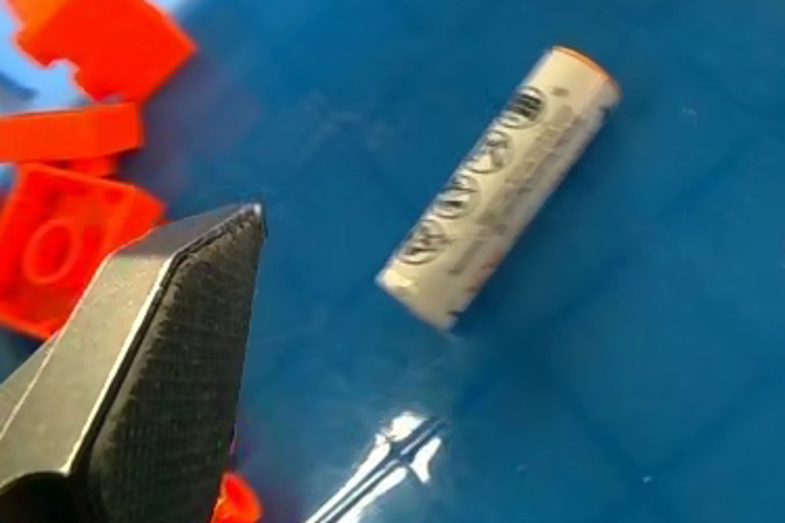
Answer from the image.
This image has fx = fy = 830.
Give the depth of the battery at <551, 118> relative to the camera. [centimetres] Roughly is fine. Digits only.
14
